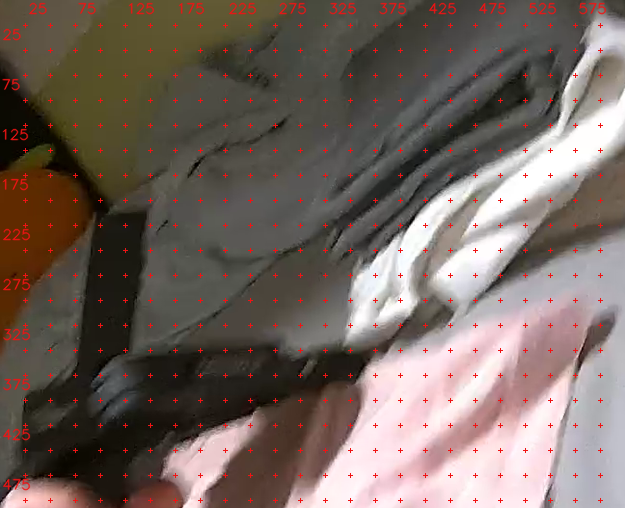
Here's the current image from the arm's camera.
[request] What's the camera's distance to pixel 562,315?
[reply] 194 mm
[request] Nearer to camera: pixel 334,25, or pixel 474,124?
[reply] Pixel 474,124
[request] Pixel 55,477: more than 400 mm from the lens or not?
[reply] Nope
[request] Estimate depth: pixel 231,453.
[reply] 322 mm
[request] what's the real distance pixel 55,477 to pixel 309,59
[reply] 749 mm
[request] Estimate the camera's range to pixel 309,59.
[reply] 862 mm
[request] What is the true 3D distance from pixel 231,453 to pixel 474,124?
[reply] 216 mm
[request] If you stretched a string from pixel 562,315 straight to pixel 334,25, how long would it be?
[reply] 732 mm
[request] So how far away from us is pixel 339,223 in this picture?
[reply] 308 mm
